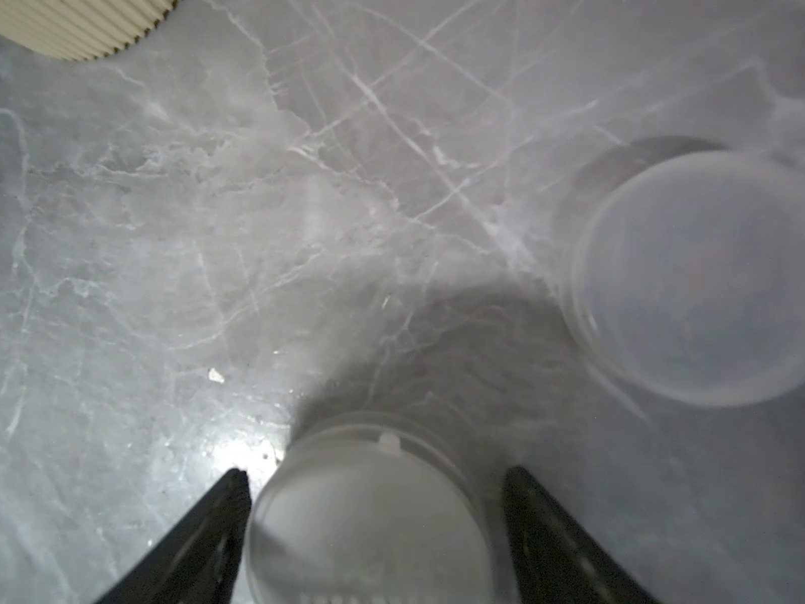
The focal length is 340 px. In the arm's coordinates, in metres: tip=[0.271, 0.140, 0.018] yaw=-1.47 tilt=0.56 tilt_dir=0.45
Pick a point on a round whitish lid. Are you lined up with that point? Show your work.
Round whitish lid: at (370, 522)
Where the gripper would land: (368, 487)
Error right in the image ≈ 0.004 m
Error up in the image ≈ 0.002 m
Image right, in the arm's axes = (cos(yaw), sin(yaw)) = (cos(-1.47), sin(-1.47)) = (0.101, -0.995)
Image up, in the arm's axes = (-sin(yaw), cos(yaw)) = (0.995, 0.101)
Move = error right × image right + error up × image up = 0.004 × (0.101, -0.995) + 0.002 × (0.995, 0.101) = (0.002, -0.004) m
Goal = tip + move = (0.271, 0.140) + (0.002, -0.004) = (0.273, 0.136) m
Distance to move = √(0.002² + (-0.004)²) = 0.004 m
Lined up (within 0.02 m)? 0.004 < 0.02, so yes
